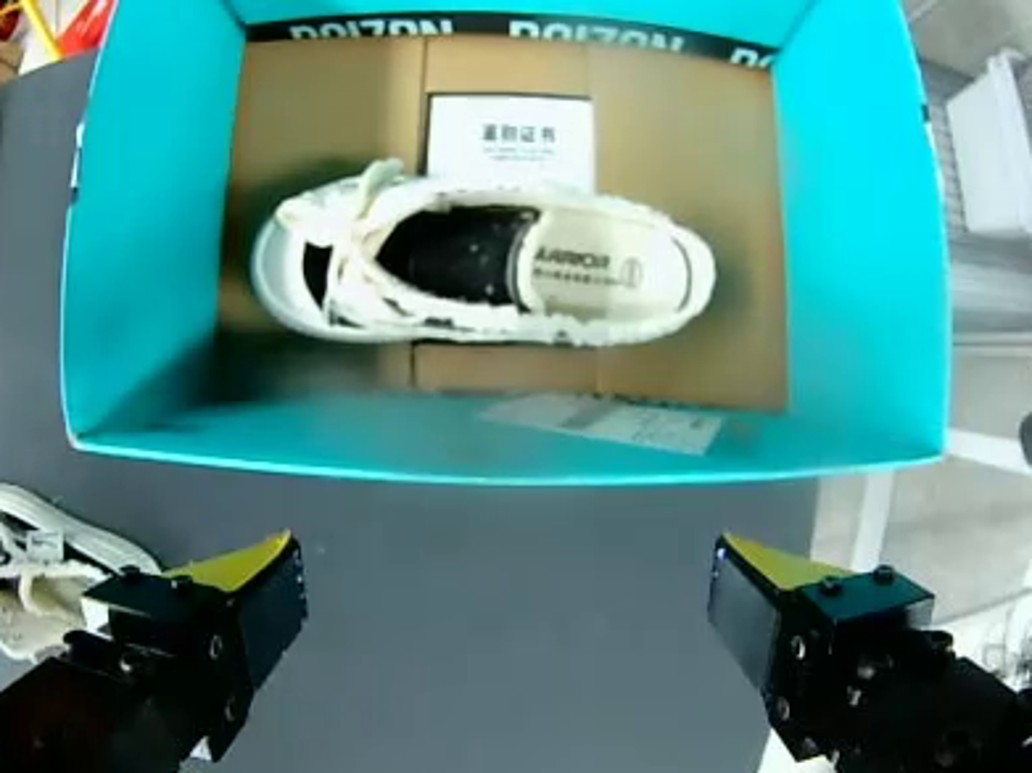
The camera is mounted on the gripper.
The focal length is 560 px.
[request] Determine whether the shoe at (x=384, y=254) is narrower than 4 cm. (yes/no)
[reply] No.
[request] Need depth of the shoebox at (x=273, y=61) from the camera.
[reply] Approx. 33.5 cm.
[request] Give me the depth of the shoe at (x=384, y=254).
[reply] Approx. 28.4 cm.
